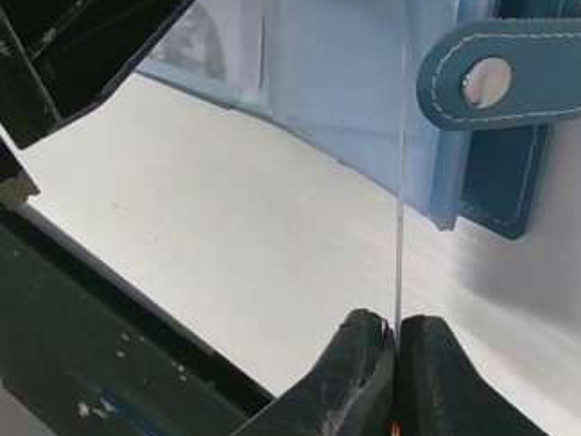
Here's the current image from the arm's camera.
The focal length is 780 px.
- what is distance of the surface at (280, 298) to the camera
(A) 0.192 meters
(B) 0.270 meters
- B
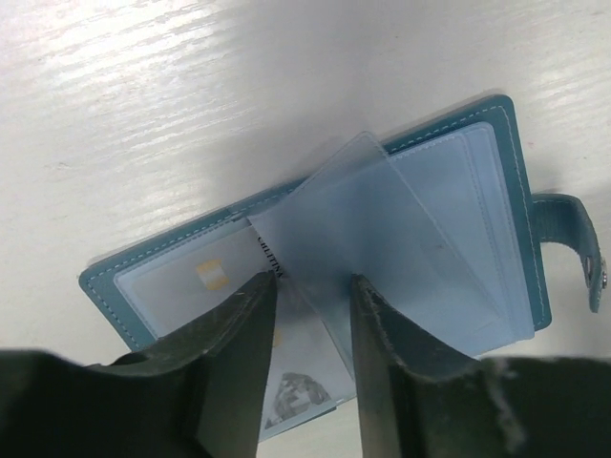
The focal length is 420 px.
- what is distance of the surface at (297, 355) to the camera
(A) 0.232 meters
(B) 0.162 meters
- B
